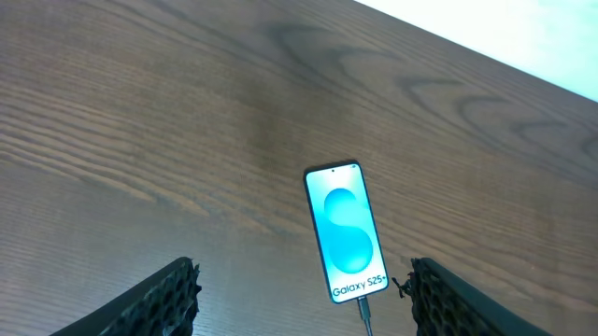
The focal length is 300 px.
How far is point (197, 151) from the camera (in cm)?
35.0
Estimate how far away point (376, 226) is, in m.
0.382
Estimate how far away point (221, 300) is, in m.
0.326
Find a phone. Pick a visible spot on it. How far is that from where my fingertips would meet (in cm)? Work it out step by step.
Where the fingertips would meet: at (298, 275), depth ≈ 9.5 cm
Phone: at (349, 246), depth ≈ 36.1 cm
Ahead = object depth - fingertip depth = 36.1 - 9.5 = 26.6 cm
Right of the fingertips ≈ 5.8 cm
Down from the fingertips ≈ 5.9 cm
Total distance = √(ahead² + right² + down²) = √(26.6² + 5.8² + 5.9²) = 27.9 cm
